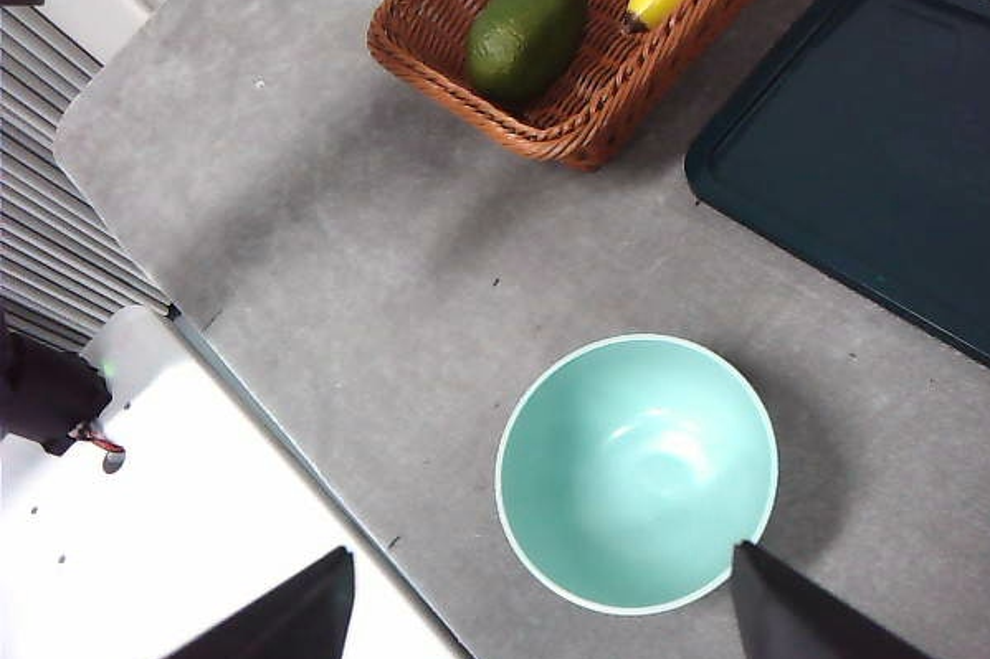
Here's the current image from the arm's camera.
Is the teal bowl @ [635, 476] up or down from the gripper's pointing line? down
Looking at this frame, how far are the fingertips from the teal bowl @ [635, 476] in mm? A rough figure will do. approximately 244 millimeters
